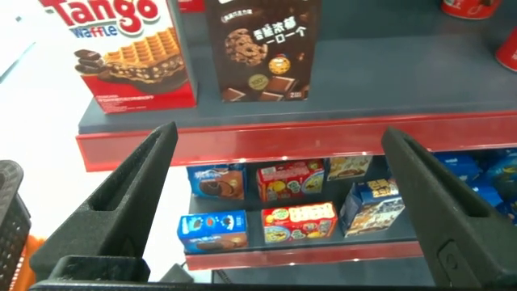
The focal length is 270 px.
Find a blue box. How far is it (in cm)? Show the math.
Position in the image: (211, 231)
Edge pixels: (178, 235), (245, 229)
Size in pixels = sqrt((245 - 178)**2 + (235 - 229)**2) = 67 px
Real size ~ 12.2 cm
Distance = focal length * real size / size in pixels = 270 * 12.2 / 67 = 49.2 cm
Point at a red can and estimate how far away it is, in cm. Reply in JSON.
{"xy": [503, 52], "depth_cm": 26.5}
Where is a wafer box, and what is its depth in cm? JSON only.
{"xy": [128, 49], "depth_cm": 20.2}
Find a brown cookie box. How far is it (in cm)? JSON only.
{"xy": [243, 19], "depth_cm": 18.7}
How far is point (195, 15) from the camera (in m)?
0.356
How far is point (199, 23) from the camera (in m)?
0.342
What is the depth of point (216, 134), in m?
0.239
